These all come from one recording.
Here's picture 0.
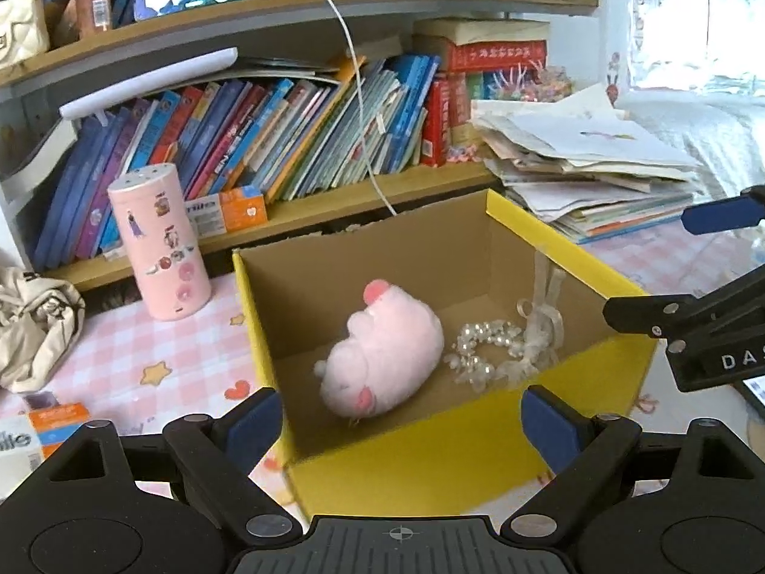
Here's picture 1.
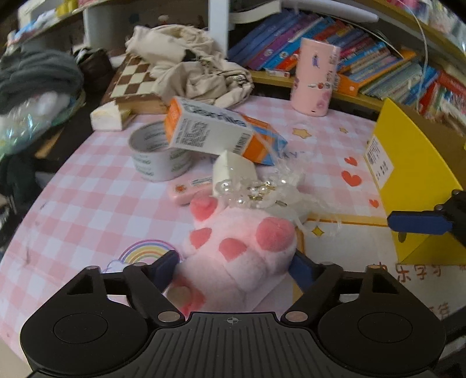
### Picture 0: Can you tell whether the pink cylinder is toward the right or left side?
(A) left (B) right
(A) left

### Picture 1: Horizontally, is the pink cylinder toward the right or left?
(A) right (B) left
(A) right

